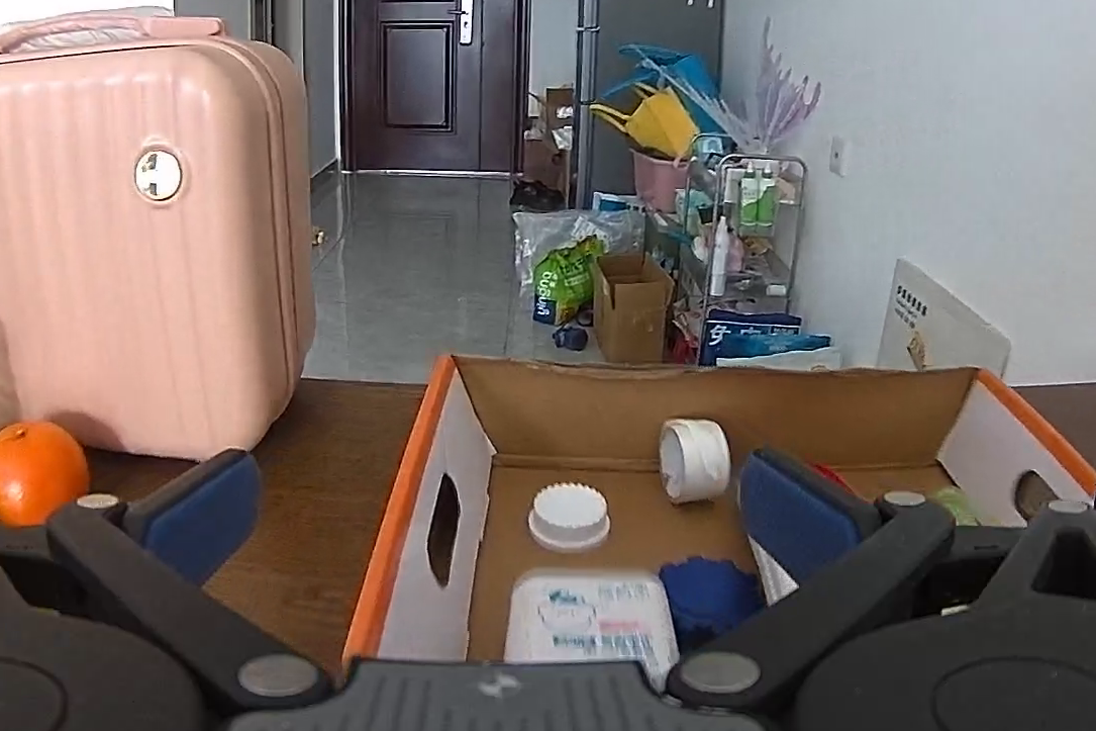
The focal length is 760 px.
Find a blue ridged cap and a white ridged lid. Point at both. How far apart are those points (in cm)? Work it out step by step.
Blue ridged cap: at (709, 592), depth ≈ 29.9 cm
White ridged lid: at (570, 517), depth ≈ 35.4 cm
Gap across the image ≈ 6.0 cm
Depth gap = 35.4 − 29.9 = 5.5 cm
Straight-line distance = √(gap across the image² + depth gap²) = √(6.0² + 5.5²) = 8.1 cm
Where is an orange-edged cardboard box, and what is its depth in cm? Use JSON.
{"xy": [406, 507], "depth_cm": 27.7}
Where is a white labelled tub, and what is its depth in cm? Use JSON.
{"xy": [593, 618], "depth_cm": 25.3}
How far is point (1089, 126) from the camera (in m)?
0.78
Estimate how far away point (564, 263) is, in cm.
247.8
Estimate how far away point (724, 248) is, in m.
1.94
